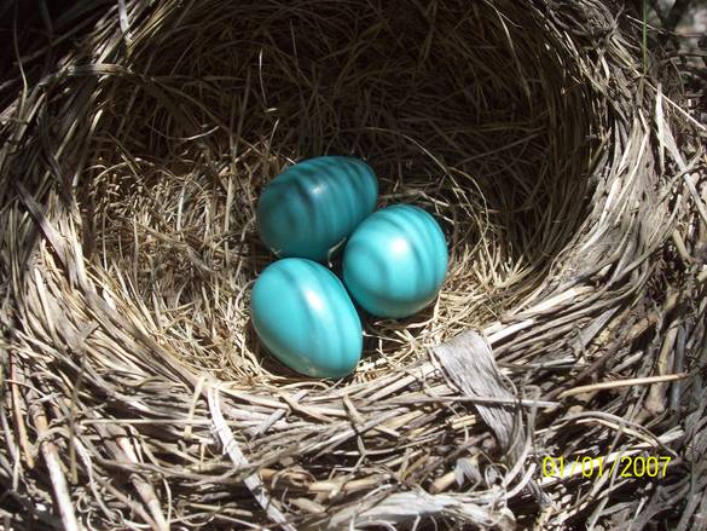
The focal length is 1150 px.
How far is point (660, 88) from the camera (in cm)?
23.9
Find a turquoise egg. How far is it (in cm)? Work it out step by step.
Location: (316, 206)
Endpoints: (261, 238), (372, 171)
Span in the image = √((372 − 261)² + (238 − 171)²) = 130 px
True span ≈ 2.8 cm
Distance from the camera = focal length × true span ÷ span in the image = 1150 × 2.8 ÷ 130 = 24.8 cm
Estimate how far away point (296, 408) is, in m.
0.221
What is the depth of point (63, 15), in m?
0.236
